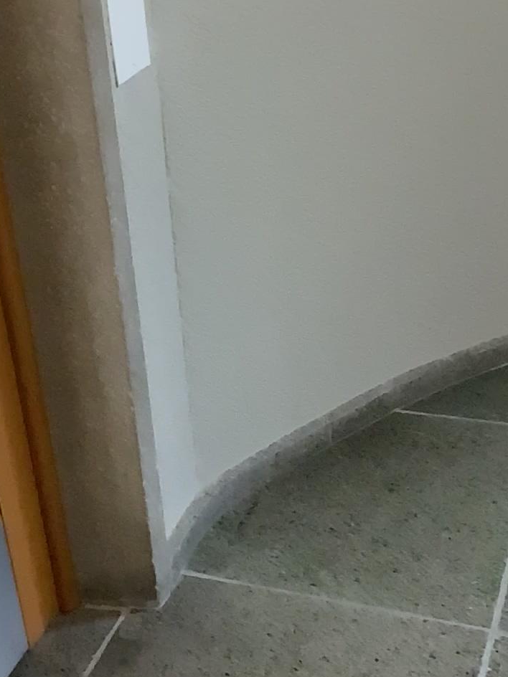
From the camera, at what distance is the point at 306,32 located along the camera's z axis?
89.4 inches

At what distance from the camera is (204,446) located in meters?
2.40

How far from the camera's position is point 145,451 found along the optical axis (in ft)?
6.71

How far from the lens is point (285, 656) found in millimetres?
2057

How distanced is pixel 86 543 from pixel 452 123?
124 cm

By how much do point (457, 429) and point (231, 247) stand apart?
78cm

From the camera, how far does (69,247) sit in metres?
1.86

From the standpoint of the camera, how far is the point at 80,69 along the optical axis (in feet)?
5.77

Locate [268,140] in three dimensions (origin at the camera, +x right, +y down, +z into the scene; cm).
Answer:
(3, -39, 229)

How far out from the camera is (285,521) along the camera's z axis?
242 cm

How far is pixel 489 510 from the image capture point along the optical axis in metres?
2.42

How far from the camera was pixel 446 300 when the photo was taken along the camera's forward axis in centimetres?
283

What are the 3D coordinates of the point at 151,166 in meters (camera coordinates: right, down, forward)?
(-0.18, -0.30, 2.05)

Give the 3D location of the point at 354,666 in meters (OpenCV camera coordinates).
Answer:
(0.18, 0.59, 2.02)
